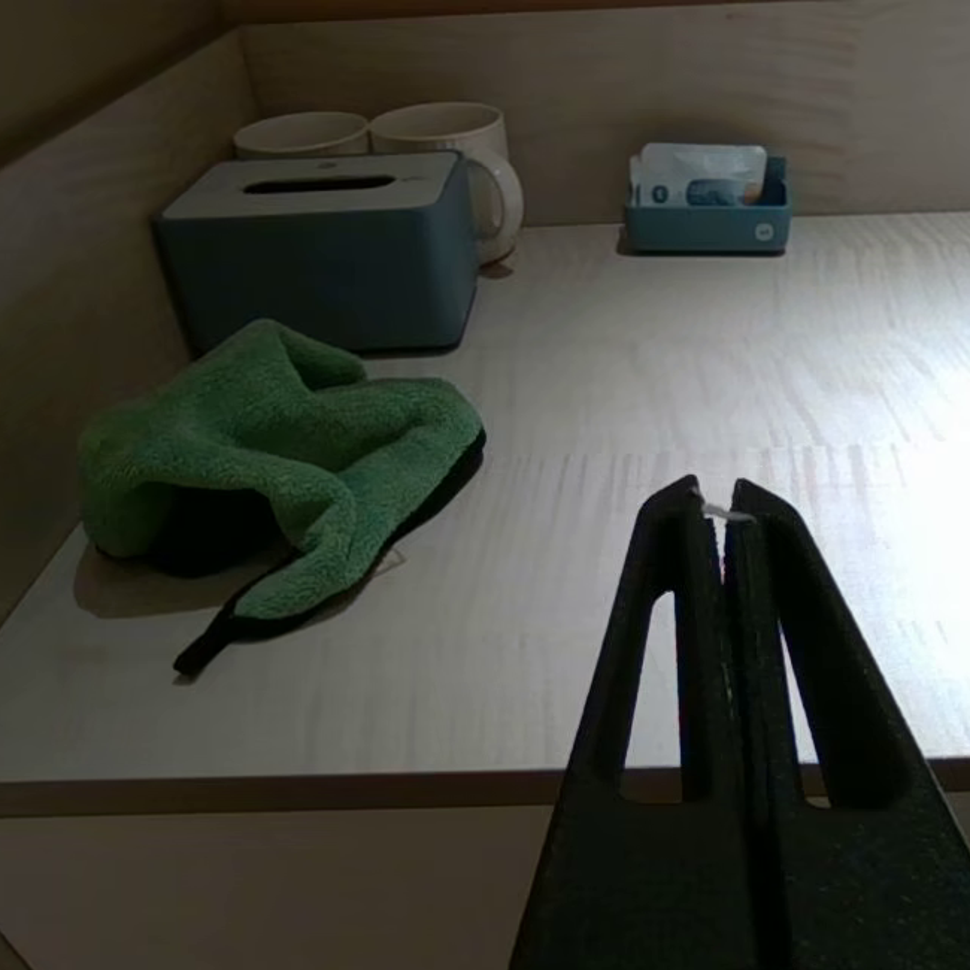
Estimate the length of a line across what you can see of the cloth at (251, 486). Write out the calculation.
Real span ≈ 15.2 cm
Opposite edges: (137, 563), (415, 378)
Span in the image = sqrt((415 - 137)^2 + (563 - 378)^2) = 334 px
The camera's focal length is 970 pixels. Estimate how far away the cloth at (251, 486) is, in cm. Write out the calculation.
Depth = focal length * real span / span in the image = 970 * 15.2 / 334 = 44.1 cm
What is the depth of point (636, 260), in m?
0.693
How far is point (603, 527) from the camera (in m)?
0.443
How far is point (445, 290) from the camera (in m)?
0.564
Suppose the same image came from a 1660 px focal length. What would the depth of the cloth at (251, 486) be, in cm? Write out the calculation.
Depth = focal length * real span / span in the image = 1660 * 15.2 / 334 = 75.5 cm
